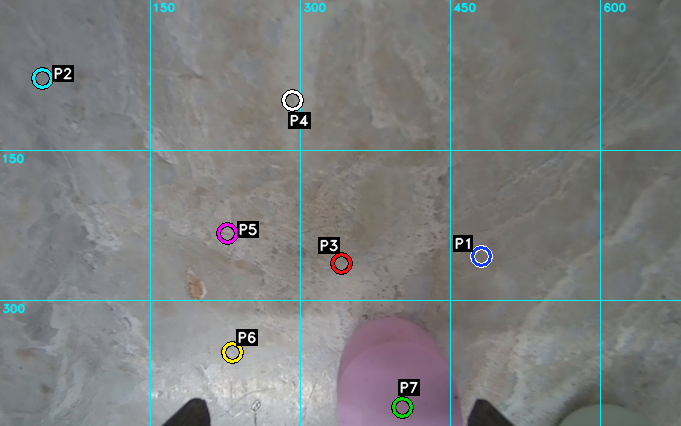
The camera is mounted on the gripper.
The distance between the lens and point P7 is 0.10 meters.
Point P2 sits 0.11 meters from the camera.
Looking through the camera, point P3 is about 0.12 meters away.
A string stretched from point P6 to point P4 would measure 0.10 meters.
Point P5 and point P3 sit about 0.05 meters from each other.
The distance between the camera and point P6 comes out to 0.12 meters.
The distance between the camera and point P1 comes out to 0.11 meters.
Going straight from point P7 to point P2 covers 0.17 meters.
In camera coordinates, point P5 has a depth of 0.12 meters.
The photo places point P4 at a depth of 0.11 meters.
